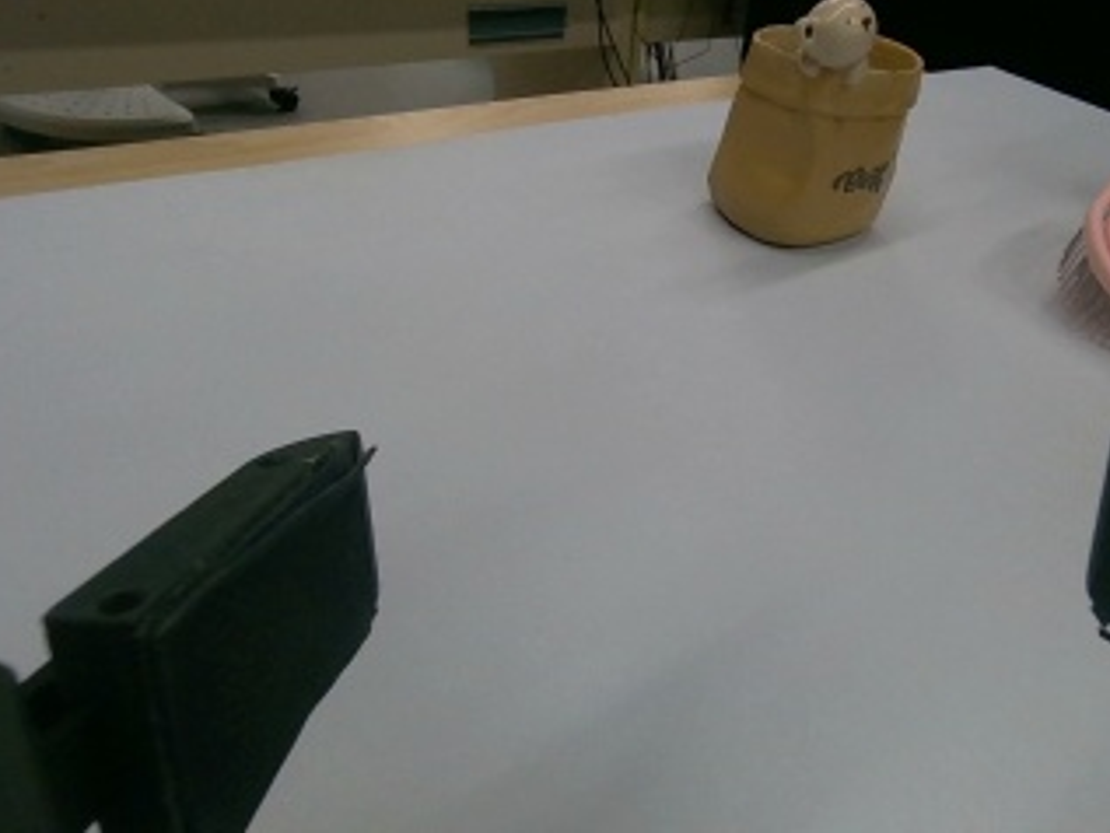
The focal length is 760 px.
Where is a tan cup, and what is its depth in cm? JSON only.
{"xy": [814, 127], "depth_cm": 30.8}
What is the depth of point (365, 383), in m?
0.239
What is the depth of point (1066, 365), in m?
0.298
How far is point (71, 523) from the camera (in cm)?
18.5
